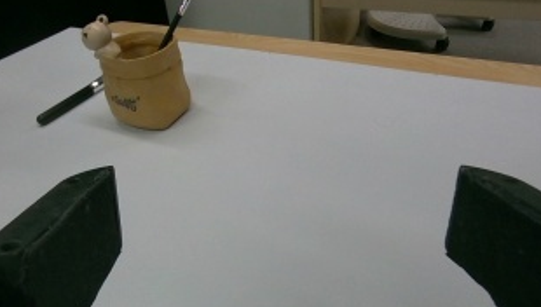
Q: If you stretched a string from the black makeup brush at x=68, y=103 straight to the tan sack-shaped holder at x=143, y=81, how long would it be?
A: My estimate is 141mm.
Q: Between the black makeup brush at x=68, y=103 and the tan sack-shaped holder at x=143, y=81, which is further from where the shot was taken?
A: The black makeup brush is further.
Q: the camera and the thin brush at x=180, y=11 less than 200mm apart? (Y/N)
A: N
